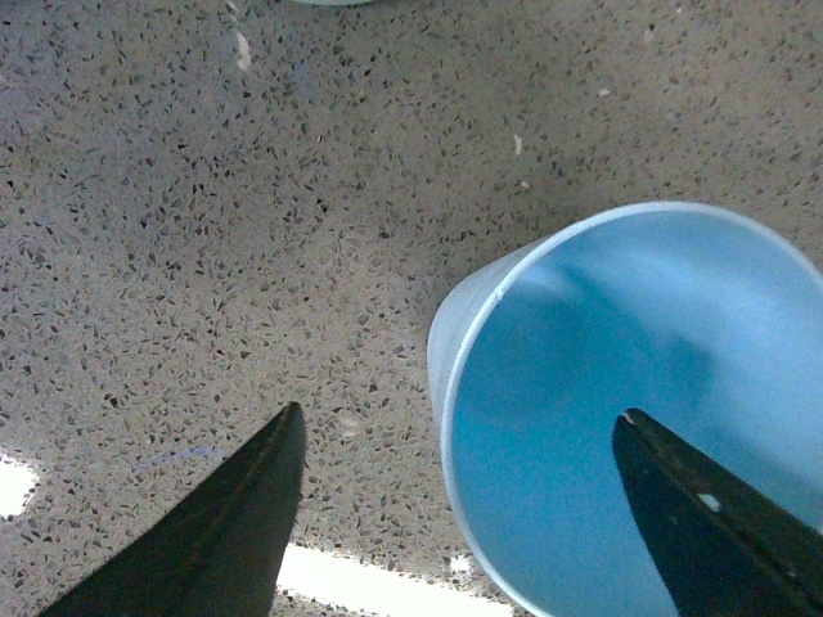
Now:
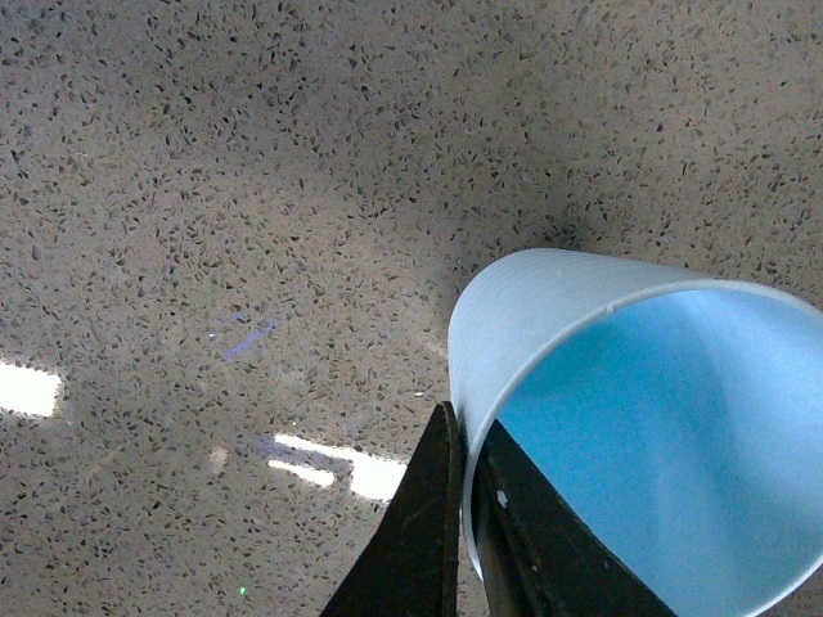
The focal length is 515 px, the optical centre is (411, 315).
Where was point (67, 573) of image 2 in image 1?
out of view
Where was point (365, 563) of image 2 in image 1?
on the gripper
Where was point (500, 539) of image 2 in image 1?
on the gripper
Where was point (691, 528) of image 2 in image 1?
out of view
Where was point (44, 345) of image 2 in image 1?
out of view
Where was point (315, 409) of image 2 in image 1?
out of view
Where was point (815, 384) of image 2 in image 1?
out of view
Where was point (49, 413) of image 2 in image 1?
out of view
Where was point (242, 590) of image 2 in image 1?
out of view
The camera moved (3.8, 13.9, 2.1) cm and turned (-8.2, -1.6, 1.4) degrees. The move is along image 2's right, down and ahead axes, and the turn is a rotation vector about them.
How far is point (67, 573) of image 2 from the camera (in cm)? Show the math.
Same point in image 1: out of view, so can't triangulate
Depth ≈ 18.8 cm
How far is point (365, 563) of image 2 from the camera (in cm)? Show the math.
Same point in image 1: it moves with the camera, so can't triangulate
Depth ≈ 6.2 cm
